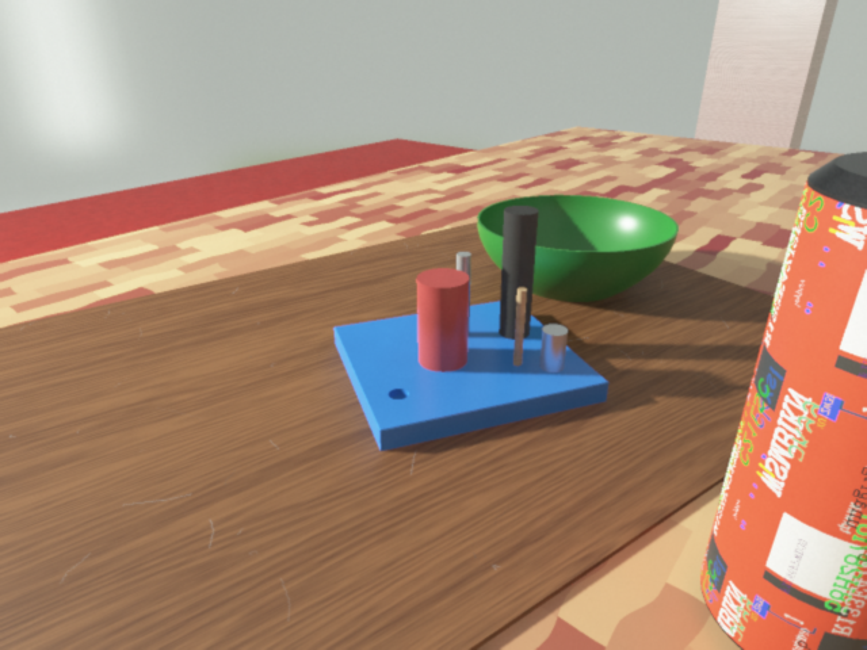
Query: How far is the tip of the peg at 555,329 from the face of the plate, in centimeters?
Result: 2.0 centimetres
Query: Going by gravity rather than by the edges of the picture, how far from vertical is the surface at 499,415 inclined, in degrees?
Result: 0 degrees
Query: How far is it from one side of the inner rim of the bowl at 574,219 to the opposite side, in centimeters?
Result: 12.6 centimetres
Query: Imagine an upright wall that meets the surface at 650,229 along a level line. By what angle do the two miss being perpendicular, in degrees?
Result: 69 degrees
